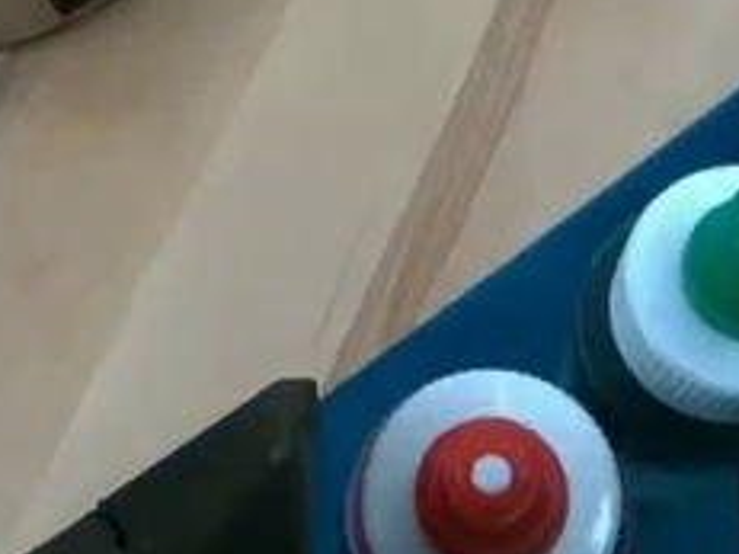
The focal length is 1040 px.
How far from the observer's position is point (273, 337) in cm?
22.1

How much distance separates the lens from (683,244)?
10.7 centimetres

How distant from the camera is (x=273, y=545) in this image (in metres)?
0.088

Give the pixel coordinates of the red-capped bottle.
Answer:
(487, 504)

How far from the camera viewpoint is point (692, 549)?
19.6cm

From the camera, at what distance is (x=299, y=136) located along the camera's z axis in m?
0.232

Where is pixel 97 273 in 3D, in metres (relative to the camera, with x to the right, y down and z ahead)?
(-0.058, -0.001, 0.229)

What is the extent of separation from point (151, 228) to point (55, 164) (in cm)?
2.8

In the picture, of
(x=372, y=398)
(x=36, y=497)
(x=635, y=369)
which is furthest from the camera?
(x=36, y=497)

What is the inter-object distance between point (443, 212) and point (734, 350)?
0.405 feet

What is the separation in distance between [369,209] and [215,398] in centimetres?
5.1

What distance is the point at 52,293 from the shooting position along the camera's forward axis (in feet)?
0.751

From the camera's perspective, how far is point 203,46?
240mm

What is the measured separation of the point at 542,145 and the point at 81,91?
105 mm

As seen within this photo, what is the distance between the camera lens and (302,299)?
222 millimetres

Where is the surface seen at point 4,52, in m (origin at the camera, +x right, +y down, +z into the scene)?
(-0.084, -0.052, 0.244)

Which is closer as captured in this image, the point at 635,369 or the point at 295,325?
the point at 635,369

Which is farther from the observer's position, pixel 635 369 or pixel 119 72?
pixel 119 72
